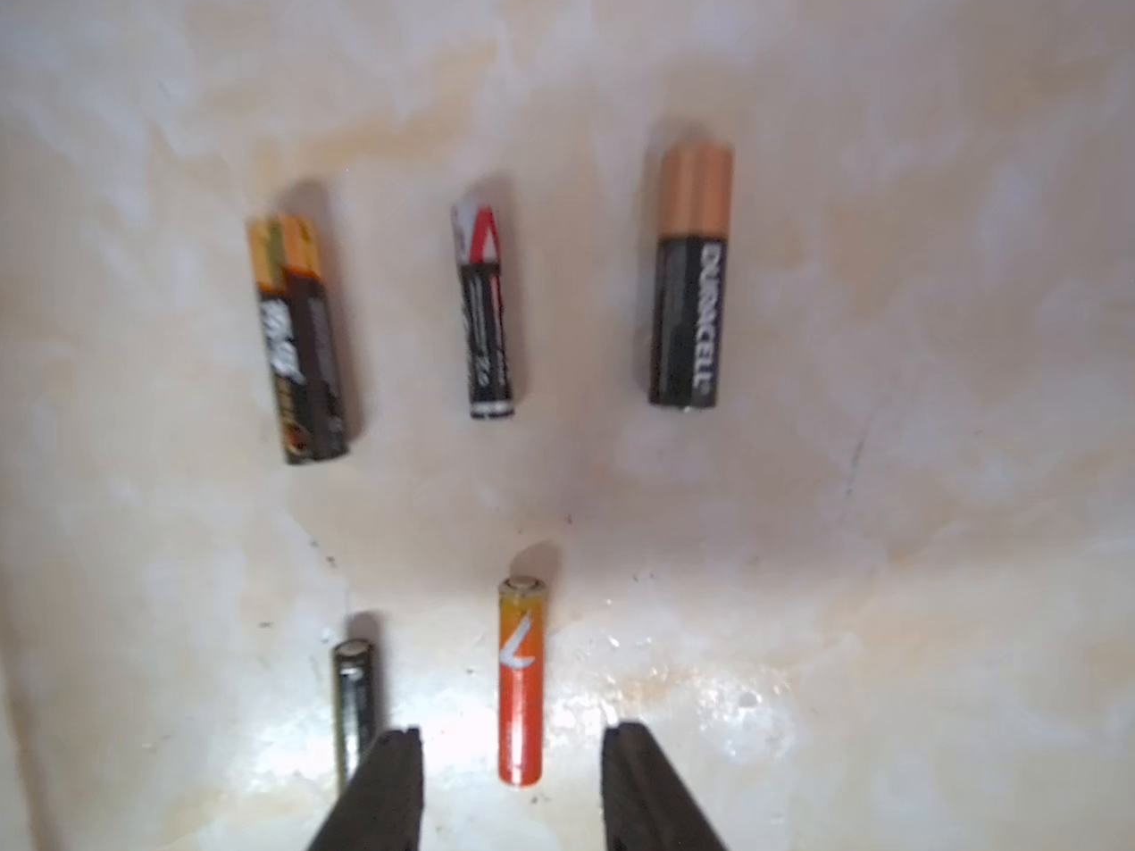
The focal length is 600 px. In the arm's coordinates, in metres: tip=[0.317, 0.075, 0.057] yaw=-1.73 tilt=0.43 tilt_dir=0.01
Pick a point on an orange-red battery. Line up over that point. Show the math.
Orange-red battery: at (519, 688)
Where the gripper would land: (522, 670)
Gap right in the image: about -0.001 m
Gap up in the image: about -0.003 m
Image right, in the arm's axes = (cos(yaw), sin(yaw)) = (cos(-1.73), sin(-1.73)) = (-0.159, -0.987)
Image up, in the arm's axes = (-sin(yaw), cos(yaw)) = (0.987, -0.159)
Move = gap right * image right + gap up * image up = -0.001 * (-0.159, -0.987) + (-0.003) * (0.987, -0.159) = (-0.003, 0.001) m
Target = tip + move = (0.317, 0.075) + (-0.003, 0.001) = (0.314, 0.076) m
Distance to move = sqrt((-0.003)^2 + 0.001^2) = 0.003 m
Already lined up (within 0.02 m)? 0.003 < 0.02, so yes
